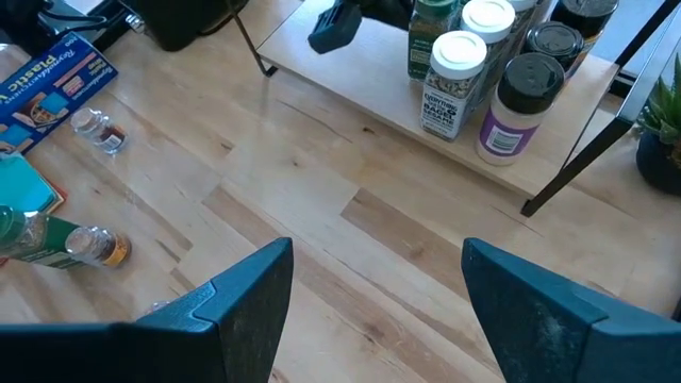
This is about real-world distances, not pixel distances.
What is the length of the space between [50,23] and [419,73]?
605mm

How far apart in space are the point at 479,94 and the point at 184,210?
374 millimetres

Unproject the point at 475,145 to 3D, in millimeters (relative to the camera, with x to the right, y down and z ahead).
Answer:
(137, -51, 367)

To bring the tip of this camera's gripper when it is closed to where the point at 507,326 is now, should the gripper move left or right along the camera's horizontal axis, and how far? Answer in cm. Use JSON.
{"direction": "right", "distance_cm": 2.8}

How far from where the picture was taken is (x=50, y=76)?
0.49 m

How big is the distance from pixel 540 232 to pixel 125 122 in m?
0.58

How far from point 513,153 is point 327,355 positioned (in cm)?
27.5

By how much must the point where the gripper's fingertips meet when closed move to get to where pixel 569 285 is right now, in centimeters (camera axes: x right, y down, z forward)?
(3.7, 0.1, -3.7)

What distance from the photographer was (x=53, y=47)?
0.51 meters

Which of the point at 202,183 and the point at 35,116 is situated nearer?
the point at 202,183

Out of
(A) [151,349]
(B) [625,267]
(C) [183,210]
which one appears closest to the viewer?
(A) [151,349]

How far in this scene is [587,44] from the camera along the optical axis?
0.996 ft

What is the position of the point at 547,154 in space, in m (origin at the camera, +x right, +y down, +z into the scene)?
(0.209, -0.040, 0.356)

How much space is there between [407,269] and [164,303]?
0.27 metres

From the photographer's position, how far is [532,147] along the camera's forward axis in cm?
36.2

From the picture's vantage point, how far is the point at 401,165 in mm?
425

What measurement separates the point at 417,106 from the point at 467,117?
0.07 m

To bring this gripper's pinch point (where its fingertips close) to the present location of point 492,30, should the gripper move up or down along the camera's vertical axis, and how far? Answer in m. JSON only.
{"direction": "up", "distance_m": 0.158}

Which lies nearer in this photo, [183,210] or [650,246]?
[650,246]

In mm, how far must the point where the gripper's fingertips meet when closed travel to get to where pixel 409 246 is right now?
284

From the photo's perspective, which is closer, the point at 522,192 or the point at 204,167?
the point at 522,192

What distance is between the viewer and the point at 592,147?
0.801 feet

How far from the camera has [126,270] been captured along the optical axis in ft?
1.37

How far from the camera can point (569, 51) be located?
0.28m

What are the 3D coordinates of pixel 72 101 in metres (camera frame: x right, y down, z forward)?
(-0.426, -0.142, 0.529)

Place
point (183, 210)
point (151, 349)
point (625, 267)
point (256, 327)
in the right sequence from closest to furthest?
point (151, 349)
point (256, 327)
point (625, 267)
point (183, 210)

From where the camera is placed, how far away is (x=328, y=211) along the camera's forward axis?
0.41 m
